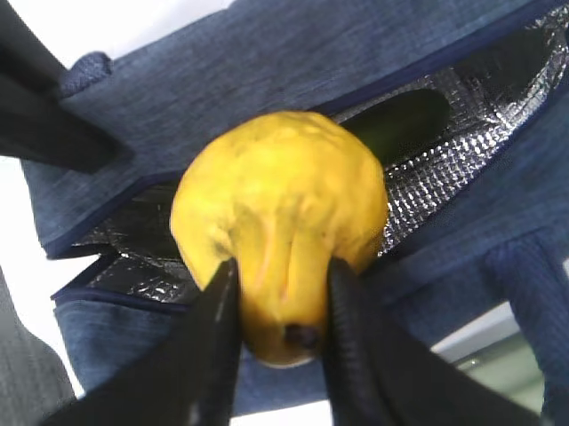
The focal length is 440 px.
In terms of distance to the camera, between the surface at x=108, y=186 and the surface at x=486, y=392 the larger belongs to the surface at x=108, y=186.
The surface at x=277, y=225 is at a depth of 10.6 cm.
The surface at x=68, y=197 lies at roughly 16.4 cm from the camera.
